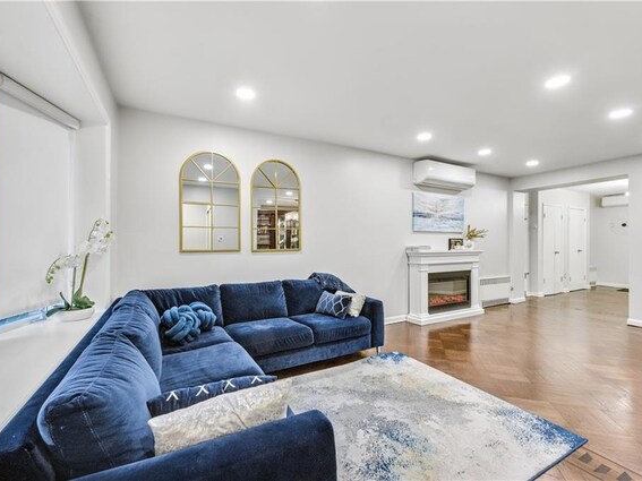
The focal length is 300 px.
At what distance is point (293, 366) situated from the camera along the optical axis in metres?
2.73

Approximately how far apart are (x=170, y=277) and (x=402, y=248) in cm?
329

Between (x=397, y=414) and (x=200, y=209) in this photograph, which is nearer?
(x=397, y=414)

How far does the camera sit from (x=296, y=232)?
375cm

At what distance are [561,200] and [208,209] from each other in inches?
331

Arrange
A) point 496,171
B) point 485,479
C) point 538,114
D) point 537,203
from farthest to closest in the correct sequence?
point 537,203, point 496,171, point 538,114, point 485,479

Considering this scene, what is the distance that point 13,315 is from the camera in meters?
1.60

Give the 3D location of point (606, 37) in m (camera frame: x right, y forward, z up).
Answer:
(1.82, 1.91, 1.29)

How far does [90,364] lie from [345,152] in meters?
3.74

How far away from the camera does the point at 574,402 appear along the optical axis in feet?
7.65

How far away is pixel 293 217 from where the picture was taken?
147 inches

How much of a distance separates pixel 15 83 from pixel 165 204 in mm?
1541

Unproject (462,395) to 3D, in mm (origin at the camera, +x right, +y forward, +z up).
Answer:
(1129, 2385, -1234)

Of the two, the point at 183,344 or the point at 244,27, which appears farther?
the point at 183,344

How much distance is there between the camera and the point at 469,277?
525cm

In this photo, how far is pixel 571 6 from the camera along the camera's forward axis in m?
1.65

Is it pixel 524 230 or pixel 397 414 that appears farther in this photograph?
pixel 524 230

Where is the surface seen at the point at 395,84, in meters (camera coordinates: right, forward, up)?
(0.63, 2.51, 1.32)

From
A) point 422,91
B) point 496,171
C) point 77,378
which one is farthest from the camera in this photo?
point 496,171

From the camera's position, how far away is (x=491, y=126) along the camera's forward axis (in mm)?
3431

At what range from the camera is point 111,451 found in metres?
0.82

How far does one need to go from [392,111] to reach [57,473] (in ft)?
10.8

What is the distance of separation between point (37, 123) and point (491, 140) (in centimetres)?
455
